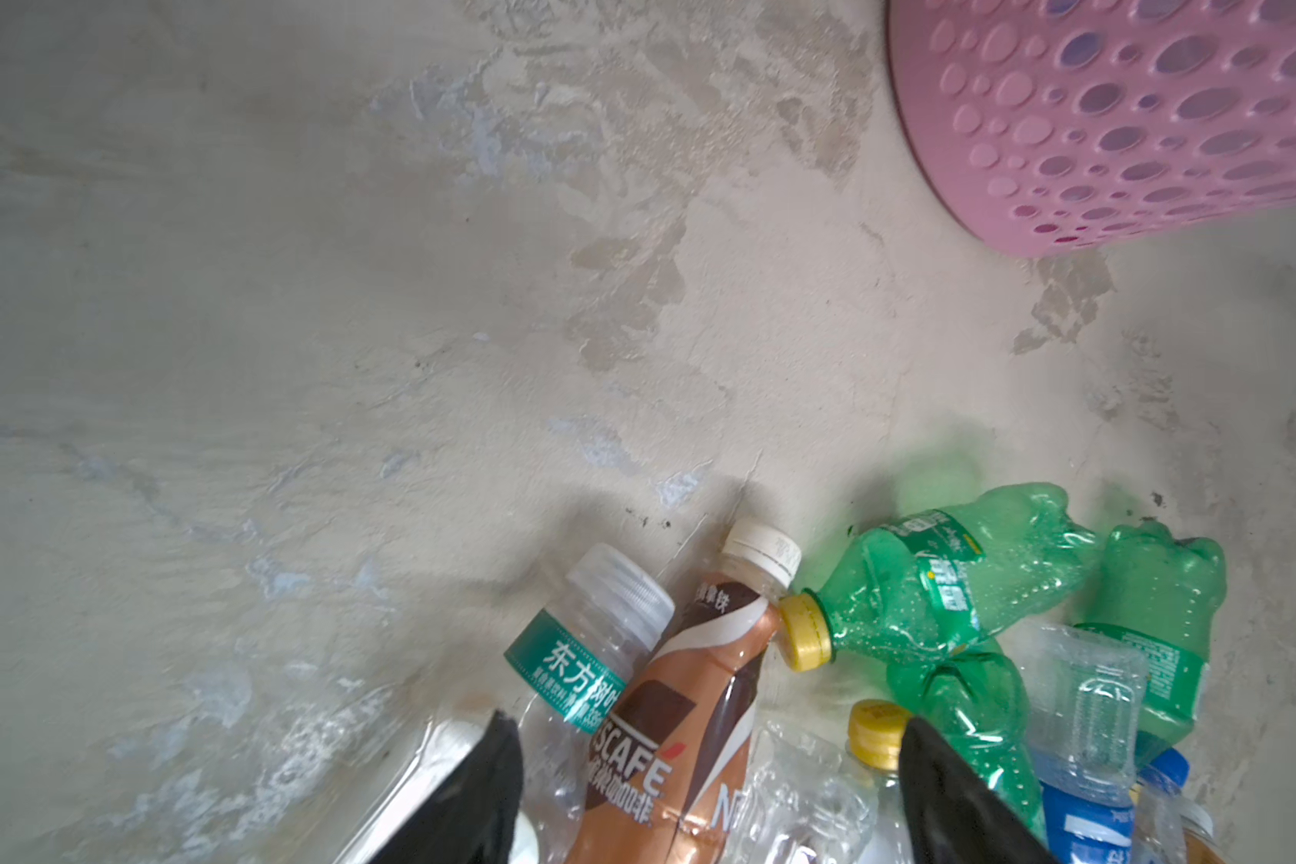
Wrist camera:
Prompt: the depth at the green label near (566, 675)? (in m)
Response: Close to 0.168 m.

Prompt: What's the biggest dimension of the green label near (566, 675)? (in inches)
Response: 1.5 in, roughly.

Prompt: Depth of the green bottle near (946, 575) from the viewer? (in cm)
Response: I'd say 22.4 cm.

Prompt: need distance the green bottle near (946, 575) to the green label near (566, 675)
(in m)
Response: approx 0.160 m

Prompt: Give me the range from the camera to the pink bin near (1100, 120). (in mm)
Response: About 214 mm.

